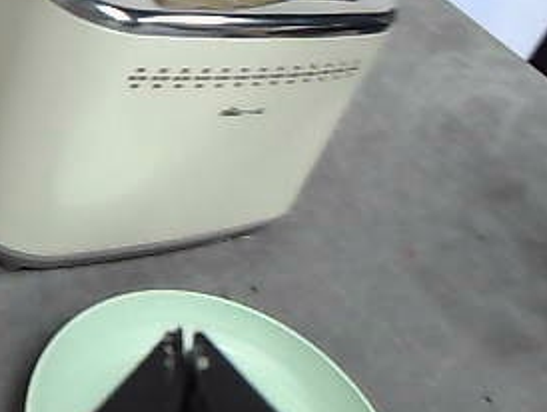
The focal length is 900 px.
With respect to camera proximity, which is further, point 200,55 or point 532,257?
point 532,257

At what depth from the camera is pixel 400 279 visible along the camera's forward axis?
66.6 centimetres

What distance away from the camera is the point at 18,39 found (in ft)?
1.404

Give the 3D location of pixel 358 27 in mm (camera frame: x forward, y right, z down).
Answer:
(515, 47, -101)

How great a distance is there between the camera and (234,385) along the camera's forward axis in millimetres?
112

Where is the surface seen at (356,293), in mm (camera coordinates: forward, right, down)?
(630, 56, 59)

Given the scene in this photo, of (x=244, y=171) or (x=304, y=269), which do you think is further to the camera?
(x=304, y=269)

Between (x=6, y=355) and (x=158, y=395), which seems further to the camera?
(x=6, y=355)

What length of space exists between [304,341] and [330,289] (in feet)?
0.313

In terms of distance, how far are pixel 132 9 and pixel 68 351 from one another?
0.584 ft

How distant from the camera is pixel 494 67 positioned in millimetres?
1080

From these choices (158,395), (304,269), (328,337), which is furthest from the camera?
(304,269)

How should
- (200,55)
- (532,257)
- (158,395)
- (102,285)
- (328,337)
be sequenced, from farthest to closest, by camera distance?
(532,257), (328,337), (102,285), (200,55), (158,395)

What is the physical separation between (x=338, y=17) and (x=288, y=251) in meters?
0.191

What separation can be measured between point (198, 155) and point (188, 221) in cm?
6.0

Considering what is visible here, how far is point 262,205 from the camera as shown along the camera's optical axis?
1.953ft

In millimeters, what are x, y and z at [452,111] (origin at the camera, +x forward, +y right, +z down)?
(934, 179, -96)

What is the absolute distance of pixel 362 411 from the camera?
20.04 inches

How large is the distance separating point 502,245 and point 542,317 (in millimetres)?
79

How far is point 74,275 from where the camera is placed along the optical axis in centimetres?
52.7

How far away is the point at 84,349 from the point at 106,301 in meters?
0.033

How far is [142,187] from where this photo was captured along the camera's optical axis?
500 mm

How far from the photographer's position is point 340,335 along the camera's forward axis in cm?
58.8
